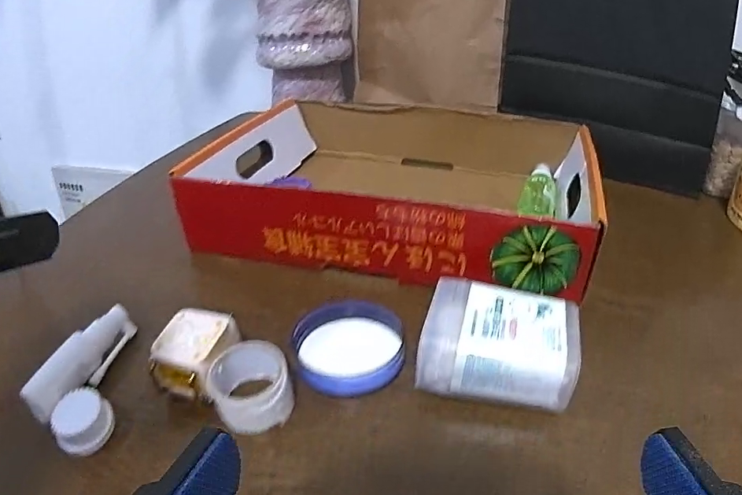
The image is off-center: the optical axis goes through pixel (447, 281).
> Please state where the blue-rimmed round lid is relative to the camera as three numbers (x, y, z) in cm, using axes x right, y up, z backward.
(-5.6, -3.7, -28.8)
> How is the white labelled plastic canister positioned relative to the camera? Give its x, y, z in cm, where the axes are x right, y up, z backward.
(2.9, -2.9, -24.0)
